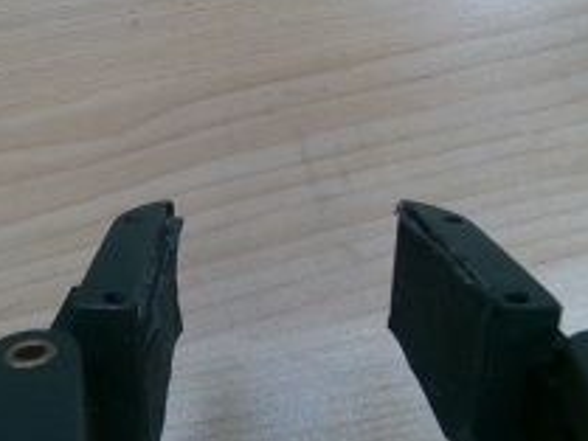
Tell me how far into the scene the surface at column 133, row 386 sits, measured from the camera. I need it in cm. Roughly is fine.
Approx. 7 centimetres.

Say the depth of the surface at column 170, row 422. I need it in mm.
Approx. 136 millimetres.

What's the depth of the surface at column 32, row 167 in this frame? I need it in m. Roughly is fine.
Approx. 0.17 metres.

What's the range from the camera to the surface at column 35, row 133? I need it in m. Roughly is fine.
Approx. 0.18 metres.

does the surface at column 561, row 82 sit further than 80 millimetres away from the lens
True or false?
True.

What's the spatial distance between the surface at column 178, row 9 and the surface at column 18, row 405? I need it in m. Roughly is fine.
Approx. 0.17 metres.

